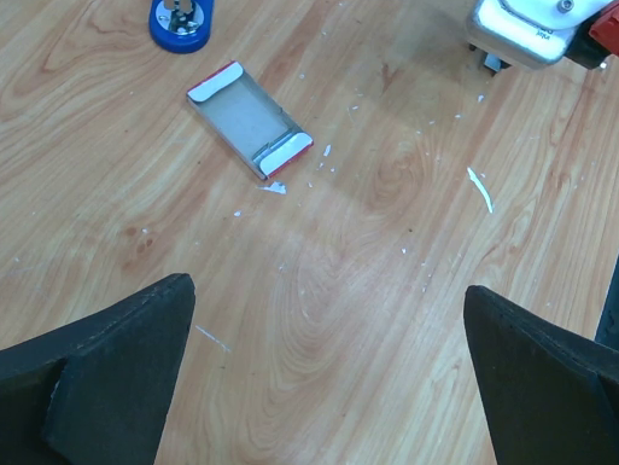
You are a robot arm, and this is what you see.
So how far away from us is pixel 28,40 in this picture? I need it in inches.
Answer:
The depth is 11.0in.
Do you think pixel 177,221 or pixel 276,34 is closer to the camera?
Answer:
Pixel 177,221 is closer to the camera.
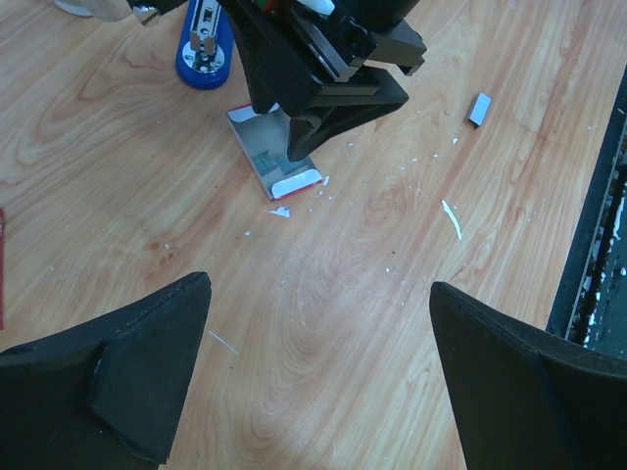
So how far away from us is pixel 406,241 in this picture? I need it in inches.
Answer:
The depth is 11.3in.
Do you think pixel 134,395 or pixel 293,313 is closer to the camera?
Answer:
Pixel 134,395 is closer to the camera.
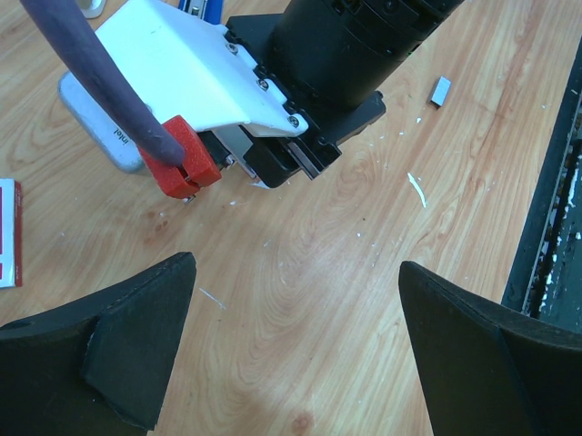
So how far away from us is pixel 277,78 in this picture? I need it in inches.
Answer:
The depth is 6.1in.
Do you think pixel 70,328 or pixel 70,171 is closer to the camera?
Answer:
Pixel 70,328 is closer to the camera.
